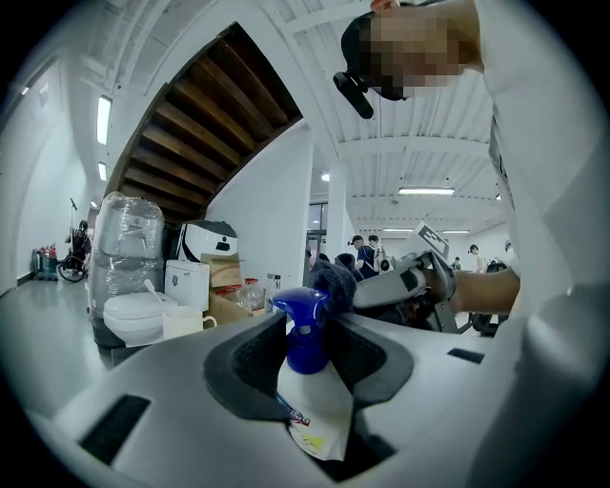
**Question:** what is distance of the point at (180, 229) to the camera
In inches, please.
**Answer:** 45.7 inches or so.

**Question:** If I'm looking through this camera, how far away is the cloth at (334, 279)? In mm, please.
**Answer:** Depth: 114 millimetres.

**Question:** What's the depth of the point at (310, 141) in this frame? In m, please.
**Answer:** 1.484 metres, roughly.

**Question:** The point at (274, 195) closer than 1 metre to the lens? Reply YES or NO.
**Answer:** NO

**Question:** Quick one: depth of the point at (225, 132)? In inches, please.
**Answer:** It's about 48.9 inches away.

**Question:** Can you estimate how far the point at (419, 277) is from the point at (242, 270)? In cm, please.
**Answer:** About 162.0 centimetres.

